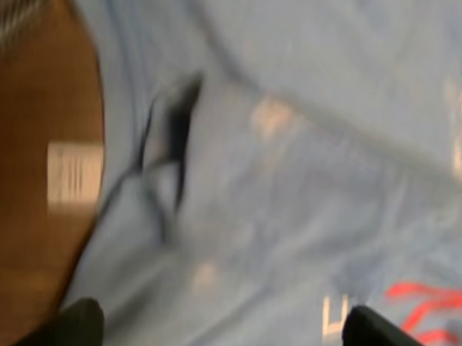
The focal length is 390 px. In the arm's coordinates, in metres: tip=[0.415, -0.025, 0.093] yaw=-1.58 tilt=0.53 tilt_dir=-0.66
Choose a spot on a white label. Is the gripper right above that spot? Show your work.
White label: pixel (74, 158)
Spot straight below the gripper: (155, 241)
Gap right in the image: about -0.036 m
Gap up in the image: about 0.040 m
Image right, in the arm's axes = (cos(yaw), sin(yaw)) = (cos(-1.58), sin(-1.58)) = (-0.009, -1.000)
Image up, in the arm's axes = (-sin(yaw), cos(yaw)) = (1.000, -0.009)
Move = gap right * image right + gap up * image up = -0.036 * (-0.009, -1.000) + 0.040 * (1.000, -0.009) = (0.040, 0.036) m
Target = tip + move = (0.415, -0.025) + (0.040, 0.036) = (0.455, 0.011) m
Distance to move = sqrt(0.040^2 + 0.036^2) = 0.054 m
Lined up (within 0.02 m)? 0.054 >= 0.02, so no
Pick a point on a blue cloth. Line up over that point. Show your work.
Blue cloth: pixel (396, 173)
Spot straight below the gripper: (155, 241)
Gap right in the image: about 0.146 m
Gap up in the image: about 0.033 m
Image right, in the arm's axes = (cos(yaw), sin(yaw)) = (cos(-1.58), sin(-1.58)) = (-0.009, -1.000)
Image up, in the arm's axes = (-sin(yaw), cos(yaw)) = (1.000, -0.009)
Move = gap right * image right + gap up * image up = 0.146 * (-0.009, -1.000) + 0.033 * (1.000, -0.009) = (0.032, -0.146) m
Target = tip + move = (0.415, -0.025) + (0.032, -0.146) = (0.447, -0.171) m
Distance to move = sqrt(0.032^2 + (-0.146)^2) = 0.149 m
Lined up before the move (within 0.02 m)? 0.149 >= 0.02, so no
